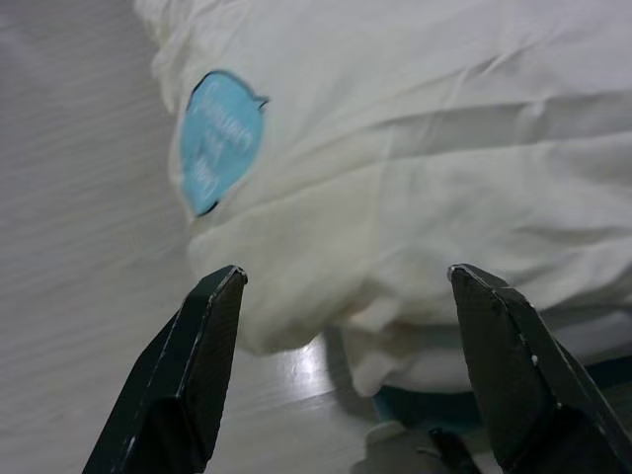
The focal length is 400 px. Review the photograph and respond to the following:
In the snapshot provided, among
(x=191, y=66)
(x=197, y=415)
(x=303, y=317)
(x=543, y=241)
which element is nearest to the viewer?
(x=197, y=415)

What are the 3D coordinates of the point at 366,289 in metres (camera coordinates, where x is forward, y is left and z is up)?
(0.191, -0.022, -0.024)

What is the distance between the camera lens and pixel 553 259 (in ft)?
0.592

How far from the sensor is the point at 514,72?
0.621 feet

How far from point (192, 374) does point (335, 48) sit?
8.23 inches

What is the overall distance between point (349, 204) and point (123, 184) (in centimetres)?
77.6

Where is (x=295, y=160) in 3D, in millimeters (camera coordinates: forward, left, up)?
(209, 12, 40)

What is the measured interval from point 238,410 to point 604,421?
1.983 feet

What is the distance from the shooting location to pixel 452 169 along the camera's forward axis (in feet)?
0.611

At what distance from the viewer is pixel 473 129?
18.8 cm

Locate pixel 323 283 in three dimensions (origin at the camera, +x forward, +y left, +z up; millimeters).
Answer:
(199, -2, -23)

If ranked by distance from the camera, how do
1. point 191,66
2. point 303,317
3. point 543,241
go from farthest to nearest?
point 191,66, point 303,317, point 543,241

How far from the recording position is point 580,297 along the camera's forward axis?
7.20 inches

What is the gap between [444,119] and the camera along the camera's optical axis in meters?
0.189

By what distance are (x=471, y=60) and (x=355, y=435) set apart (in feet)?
1.689

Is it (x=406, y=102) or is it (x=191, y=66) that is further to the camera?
(x=191, y=66)

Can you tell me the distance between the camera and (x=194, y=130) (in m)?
0.278

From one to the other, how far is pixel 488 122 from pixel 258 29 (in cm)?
16.5

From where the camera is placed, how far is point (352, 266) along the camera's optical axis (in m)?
0.189

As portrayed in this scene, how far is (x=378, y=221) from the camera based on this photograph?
18.7 centimetres

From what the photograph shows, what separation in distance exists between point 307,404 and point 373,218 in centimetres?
47.2

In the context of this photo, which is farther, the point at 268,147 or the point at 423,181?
the point at 268,147
